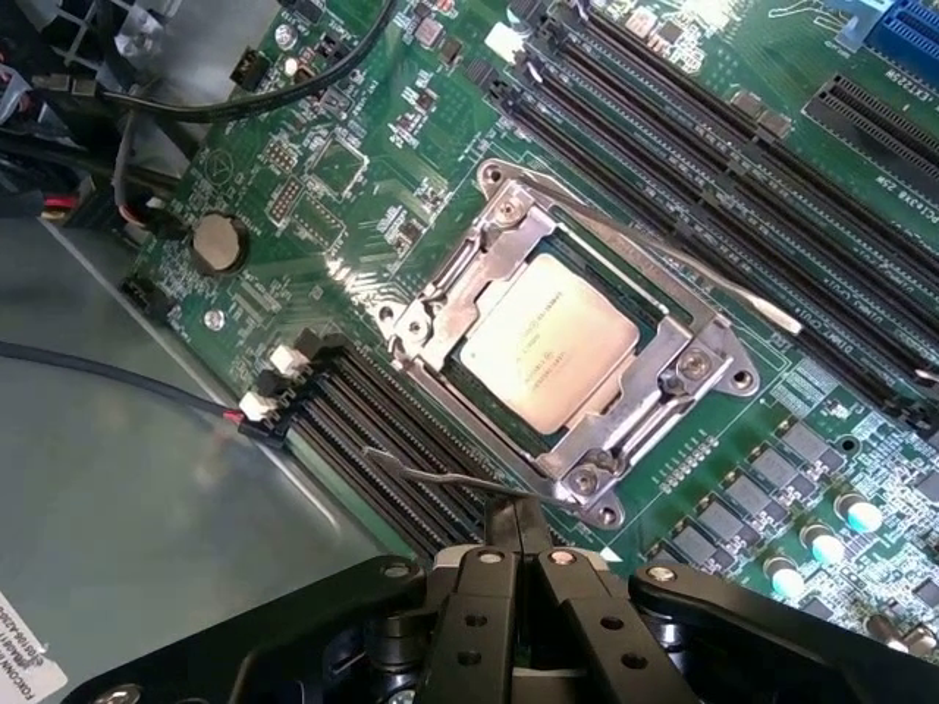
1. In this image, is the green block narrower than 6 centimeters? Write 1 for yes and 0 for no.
I don't see any green block in this image.
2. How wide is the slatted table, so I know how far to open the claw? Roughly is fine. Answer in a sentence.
I can't tell, because I don't see any slatted table.
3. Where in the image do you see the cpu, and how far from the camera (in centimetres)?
column 550, row 357, 17 centimeters
